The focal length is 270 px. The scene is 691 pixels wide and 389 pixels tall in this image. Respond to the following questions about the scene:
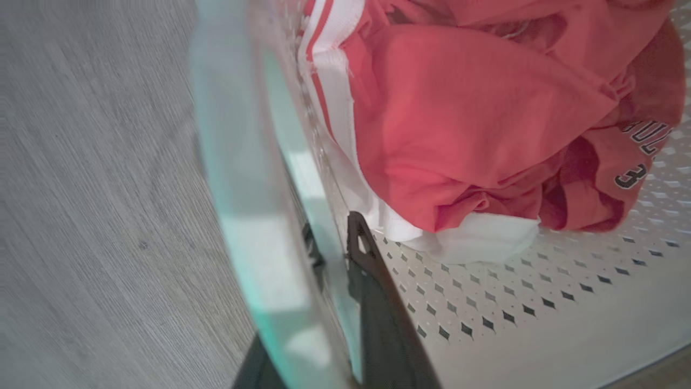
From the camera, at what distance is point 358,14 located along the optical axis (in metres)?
0.108

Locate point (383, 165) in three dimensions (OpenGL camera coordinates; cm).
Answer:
(1.9, 1.1, -13.1)

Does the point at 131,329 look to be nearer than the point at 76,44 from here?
No

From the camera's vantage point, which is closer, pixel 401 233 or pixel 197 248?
pixel 401 233

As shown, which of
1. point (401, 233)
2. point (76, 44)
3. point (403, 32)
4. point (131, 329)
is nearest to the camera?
point (403, 32)

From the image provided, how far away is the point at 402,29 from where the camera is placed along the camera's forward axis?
11.4cm

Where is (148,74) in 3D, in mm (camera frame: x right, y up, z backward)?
(-199, 114, -263)

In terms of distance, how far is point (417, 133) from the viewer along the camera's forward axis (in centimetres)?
12.7

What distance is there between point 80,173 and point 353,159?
1.092 ft

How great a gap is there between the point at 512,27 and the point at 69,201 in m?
0.431

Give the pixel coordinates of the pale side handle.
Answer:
(253, 216)

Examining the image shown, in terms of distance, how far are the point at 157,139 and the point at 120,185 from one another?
69 mm

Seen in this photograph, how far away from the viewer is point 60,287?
309 mm

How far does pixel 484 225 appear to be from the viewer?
0.167 metres

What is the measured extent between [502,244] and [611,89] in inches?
4.03

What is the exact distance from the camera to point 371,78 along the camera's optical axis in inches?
4.64

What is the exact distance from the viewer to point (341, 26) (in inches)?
4.23

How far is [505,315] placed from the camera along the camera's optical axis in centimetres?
14.9
